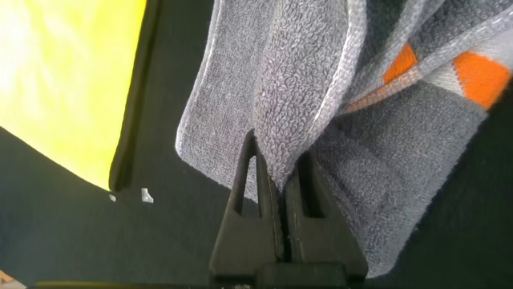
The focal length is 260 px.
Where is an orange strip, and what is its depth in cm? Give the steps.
Position in the image: (483, 75)
Edges: (453, 62), (501, 91)
Apparent size = sqrt((501 - 453)^2 + (91 - 62)^2) = 56 px
Actual size ≈ 2.5 cm
Depth = focal length * actual size / apparent size = 260 * 2.5 / 56 = 11.6 cm
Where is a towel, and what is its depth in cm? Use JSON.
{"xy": [364, 81], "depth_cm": 12.5}
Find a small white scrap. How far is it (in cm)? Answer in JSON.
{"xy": [147, 197], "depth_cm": 24.6}
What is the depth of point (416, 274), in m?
0.158
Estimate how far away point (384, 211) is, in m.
0.138
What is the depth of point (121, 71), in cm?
23.4
